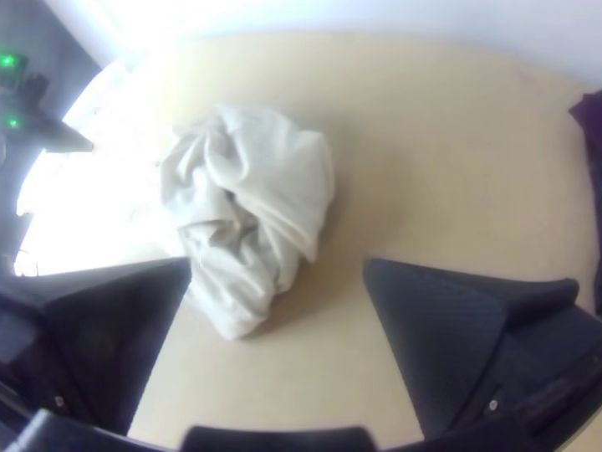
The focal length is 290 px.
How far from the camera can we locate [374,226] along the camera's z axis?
27.3cm

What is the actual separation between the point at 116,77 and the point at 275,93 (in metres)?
0.574

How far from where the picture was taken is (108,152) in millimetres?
475

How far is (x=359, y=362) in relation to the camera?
0.749ft

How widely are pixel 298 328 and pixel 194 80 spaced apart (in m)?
0.481

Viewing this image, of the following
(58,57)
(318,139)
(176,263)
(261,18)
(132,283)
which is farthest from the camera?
(58,57)

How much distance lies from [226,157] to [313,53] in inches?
11.40

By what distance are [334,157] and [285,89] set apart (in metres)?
0.152

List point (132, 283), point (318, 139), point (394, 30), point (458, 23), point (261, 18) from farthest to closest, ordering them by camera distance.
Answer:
point (261, 18), point (394, 30), point (458, 23), point (318, 139), point (132, 283)

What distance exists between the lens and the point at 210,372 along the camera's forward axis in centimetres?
25.7

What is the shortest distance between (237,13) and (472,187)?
0.669 m

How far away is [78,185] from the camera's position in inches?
18.46

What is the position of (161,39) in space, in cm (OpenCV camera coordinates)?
(-48.5, -64.5, 76.5)

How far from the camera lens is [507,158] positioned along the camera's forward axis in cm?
25.2

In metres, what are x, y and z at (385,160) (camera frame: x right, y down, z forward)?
(0.092, -0.069, 0.297)

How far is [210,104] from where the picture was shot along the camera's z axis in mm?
426

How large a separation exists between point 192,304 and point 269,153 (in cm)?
18.3

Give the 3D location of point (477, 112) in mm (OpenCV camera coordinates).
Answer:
(221, -130, 284)

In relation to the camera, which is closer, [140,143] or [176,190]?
[176,190]

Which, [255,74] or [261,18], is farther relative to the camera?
[261,18]

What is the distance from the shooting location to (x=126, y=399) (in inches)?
2.39

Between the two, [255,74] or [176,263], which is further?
[255,74]

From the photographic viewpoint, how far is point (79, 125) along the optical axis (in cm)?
56.4
